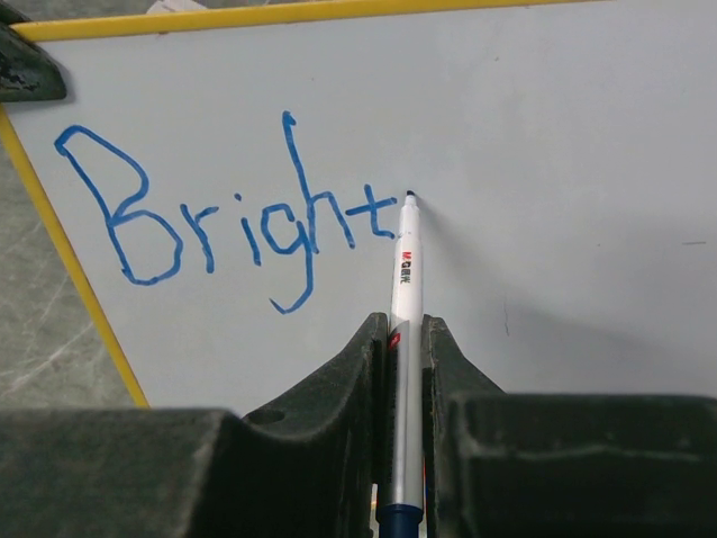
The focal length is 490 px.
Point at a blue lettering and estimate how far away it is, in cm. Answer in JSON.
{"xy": [123, 216], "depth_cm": 20.3}
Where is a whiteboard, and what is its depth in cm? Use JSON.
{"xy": [623, 140], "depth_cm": 19.5}
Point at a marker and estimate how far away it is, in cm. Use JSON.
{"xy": [400, 489], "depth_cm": 9.9}
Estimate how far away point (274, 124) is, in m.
0.186
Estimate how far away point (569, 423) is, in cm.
3.4
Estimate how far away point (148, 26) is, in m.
0.168
